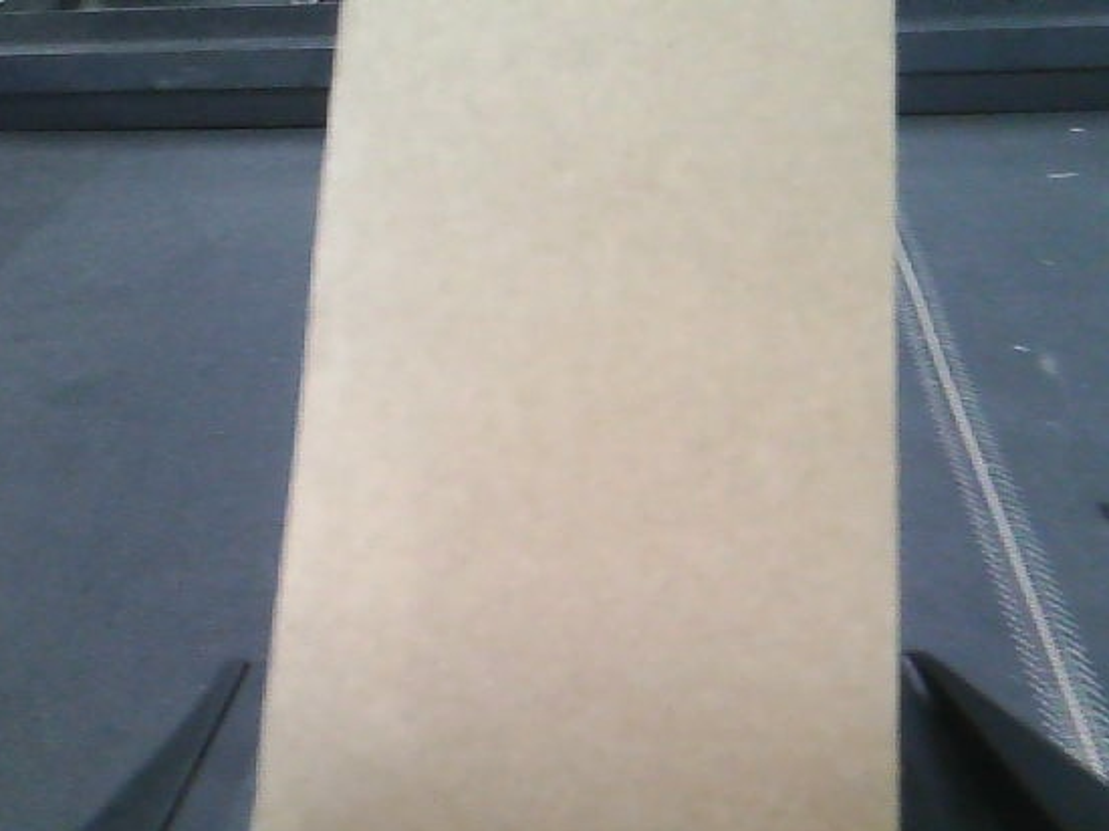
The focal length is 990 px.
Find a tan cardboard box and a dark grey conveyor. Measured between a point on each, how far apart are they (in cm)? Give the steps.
Tan cardboard box: at (593, 487), depth ~ 8.2 cm
Dark grey conveyor: at (101, 404), depth ~ 62.8 cm
Offset in the image plane ~ 29.4 cm
Depth offset = 62.8 - 8.2 = 54.6 cm
Straight-line distance = sqrt(offset in the image plane**2 + depth offset**2) = sqrt(29.4**2 + 54.6**2) = 62.0 cm
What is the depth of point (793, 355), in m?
0.083
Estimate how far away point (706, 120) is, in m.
0.088
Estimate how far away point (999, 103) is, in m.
0.830
